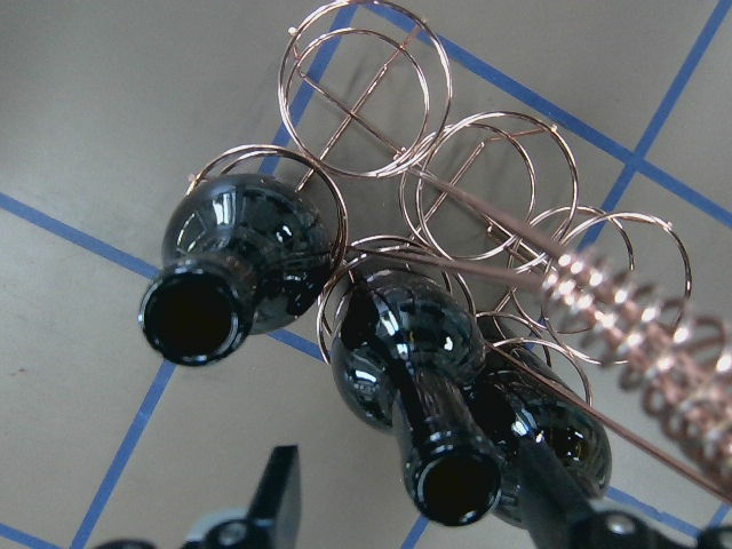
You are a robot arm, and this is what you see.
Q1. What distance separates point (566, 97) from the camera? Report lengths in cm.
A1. Depth: 38 centimeters.

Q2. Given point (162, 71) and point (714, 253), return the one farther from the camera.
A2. Point (714, 253), I'd say.

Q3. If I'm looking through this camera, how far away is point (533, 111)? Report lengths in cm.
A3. About 38 centimeters from the camera.

